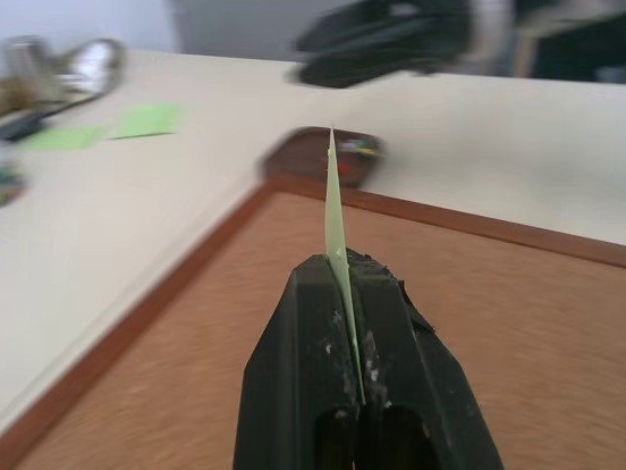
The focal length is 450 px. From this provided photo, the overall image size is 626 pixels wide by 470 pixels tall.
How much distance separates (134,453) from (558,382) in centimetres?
18.0

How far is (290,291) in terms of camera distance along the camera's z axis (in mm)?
77

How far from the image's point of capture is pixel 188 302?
0.245 m

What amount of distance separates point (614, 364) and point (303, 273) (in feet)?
0.600

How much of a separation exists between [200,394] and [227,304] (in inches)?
2.14

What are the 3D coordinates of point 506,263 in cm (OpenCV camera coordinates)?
(10.7, 1.6, 25.2)

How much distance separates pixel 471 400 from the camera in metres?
0.062

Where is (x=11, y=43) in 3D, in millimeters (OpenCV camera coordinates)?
(-364, -232, 519)

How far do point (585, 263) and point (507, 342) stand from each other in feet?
0.249

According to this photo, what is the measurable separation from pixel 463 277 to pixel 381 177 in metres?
0.126

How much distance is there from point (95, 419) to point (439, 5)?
10.33 inches

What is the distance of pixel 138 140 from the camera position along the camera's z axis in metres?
0.454

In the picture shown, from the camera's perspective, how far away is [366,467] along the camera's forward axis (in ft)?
0.203

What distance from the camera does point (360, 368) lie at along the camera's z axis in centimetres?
6.4

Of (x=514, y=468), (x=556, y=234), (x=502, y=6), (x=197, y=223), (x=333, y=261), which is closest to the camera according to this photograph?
(x=333, y=261)

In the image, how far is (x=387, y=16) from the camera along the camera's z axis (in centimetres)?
25.0

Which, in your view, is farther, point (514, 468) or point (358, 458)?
point (514, 468)

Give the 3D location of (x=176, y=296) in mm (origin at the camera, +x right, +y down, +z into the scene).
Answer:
(-77, 35, 250)

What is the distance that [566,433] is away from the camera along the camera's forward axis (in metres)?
0.177

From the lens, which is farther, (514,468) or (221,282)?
(221,282)

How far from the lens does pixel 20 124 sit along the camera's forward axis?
1.662ft

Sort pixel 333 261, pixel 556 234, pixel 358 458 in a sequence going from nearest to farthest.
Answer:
pixel 358 458 < pixel 333 261 < pixel 556 234

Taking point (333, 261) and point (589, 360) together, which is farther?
point (589, 360)
